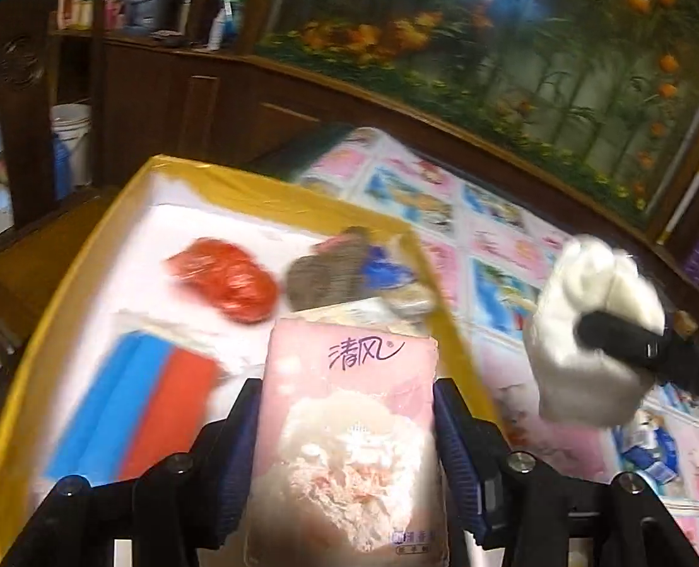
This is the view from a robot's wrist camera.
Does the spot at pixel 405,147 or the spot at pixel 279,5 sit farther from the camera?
the spot at pixel 279,5

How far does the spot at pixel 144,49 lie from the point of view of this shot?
around 1.107 m

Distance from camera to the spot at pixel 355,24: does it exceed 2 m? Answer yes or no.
no

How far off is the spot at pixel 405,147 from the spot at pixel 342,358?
around 0.660 m

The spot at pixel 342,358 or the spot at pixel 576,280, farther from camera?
the spot at pixel 576,280

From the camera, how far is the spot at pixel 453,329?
around 0.253 m

